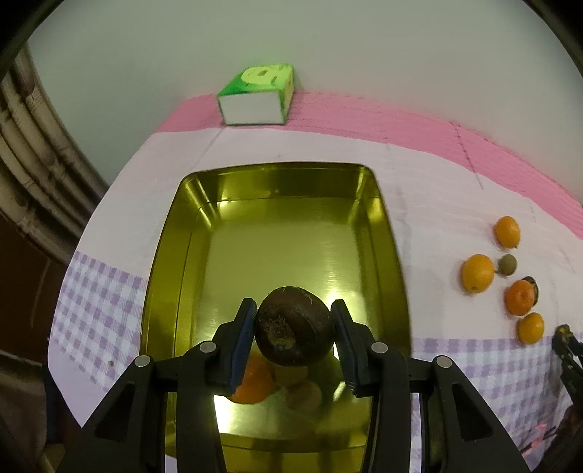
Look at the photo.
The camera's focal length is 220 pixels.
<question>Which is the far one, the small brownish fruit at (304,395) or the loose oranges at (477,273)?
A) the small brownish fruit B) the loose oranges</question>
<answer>B)</answer>
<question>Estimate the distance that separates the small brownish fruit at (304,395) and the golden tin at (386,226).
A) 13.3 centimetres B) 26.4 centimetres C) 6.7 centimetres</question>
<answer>A)</answer>
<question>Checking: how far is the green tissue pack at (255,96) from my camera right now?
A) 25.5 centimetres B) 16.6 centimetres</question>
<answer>A)</answer>
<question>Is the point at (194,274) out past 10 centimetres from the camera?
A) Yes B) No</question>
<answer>A)</answer>
